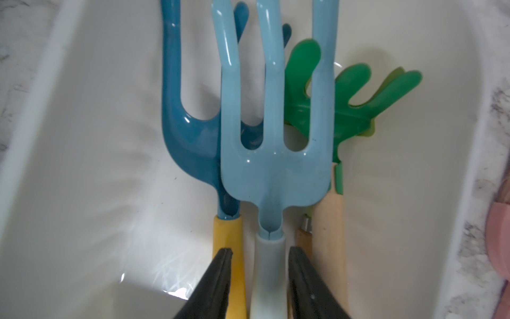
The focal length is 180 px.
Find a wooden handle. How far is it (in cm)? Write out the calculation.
Position in the image: (333, 274)
Edge pixels: (312, 238), (344, 237)
Span in pixels = √((344 - 312)² + (238 - 237)²) = 32 px
Physical span ≈ 1.5 cm
Depth = focal length × physical span / span in pixels = 180 × 1.5 / 32 = 8.4 cm
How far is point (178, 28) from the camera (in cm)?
9.7
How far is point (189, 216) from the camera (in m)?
0.12
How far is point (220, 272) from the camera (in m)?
0.08
